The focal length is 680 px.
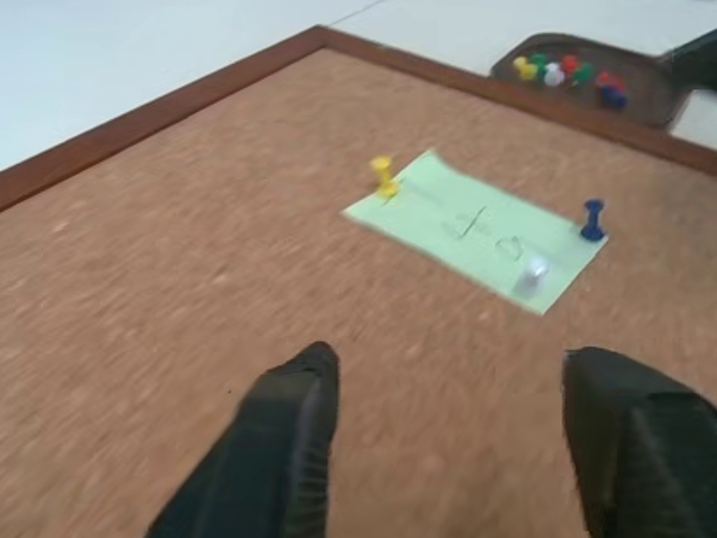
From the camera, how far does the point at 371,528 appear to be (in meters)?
0.140

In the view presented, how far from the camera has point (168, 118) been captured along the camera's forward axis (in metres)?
0.272

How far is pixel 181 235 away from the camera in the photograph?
217mm

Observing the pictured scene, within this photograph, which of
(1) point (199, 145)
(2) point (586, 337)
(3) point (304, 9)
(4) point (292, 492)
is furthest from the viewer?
(3) point (304, 9)

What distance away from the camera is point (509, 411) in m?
0.166

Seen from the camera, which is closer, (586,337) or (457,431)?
(457,431)

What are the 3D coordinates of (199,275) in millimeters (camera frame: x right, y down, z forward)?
(-46, 2, 202)

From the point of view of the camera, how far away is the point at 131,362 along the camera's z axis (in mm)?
175

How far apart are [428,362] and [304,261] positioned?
2.13 inches

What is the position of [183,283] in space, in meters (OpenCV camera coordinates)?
(-0.050, 0.004, 0.199)

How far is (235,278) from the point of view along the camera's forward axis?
0.201 meters

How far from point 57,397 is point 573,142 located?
0.691ft

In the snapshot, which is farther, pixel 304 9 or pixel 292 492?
pixel 304 9

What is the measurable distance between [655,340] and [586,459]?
0.095 metres

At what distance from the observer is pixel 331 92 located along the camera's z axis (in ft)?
0.985

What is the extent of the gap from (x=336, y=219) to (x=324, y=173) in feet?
0.095

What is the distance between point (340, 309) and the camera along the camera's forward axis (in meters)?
0.193

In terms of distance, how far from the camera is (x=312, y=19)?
0.382m

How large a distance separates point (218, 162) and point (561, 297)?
131 mm

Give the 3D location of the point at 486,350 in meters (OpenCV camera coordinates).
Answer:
(0.035, 0.022, 0.182)

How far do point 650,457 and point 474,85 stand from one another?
0.260 m

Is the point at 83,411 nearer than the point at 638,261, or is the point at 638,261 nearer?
the point at 83,411

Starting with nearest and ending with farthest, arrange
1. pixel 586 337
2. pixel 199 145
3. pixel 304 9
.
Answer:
pixel 586 337, pixel 199 145, pixel 304 9
